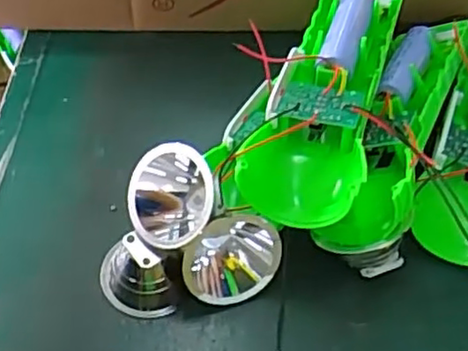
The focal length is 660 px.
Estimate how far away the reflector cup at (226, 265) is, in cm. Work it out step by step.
Edges: (182, 259), (281, 259)
True size ≈ 4.4 cm
Size in pixels = 281 - 182 = 99 px
Depth = focal length × true size / size in pixels = 660 × 4.4 / 99 = 29.3 cm
